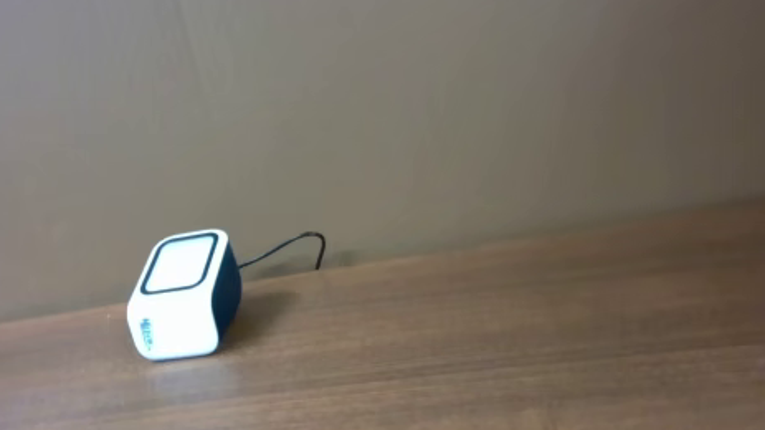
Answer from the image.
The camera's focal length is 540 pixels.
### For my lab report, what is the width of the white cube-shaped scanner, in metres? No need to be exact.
0.11 m

